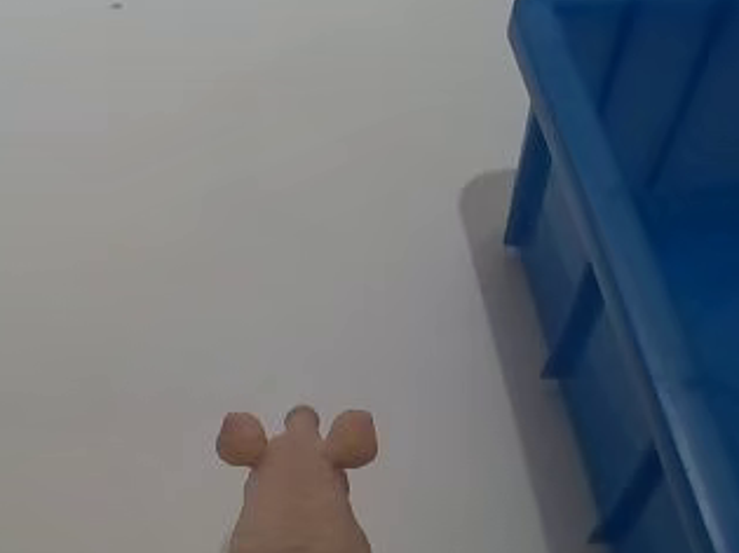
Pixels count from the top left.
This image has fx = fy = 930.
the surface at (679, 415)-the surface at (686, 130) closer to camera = The surface at (679, 415)
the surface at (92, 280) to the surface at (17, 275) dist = 2.2 centimeters
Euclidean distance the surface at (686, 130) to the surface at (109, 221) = 16.1 centimeters
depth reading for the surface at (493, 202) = 27.7 centimeters
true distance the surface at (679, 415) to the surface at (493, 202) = 13.6 centimeters
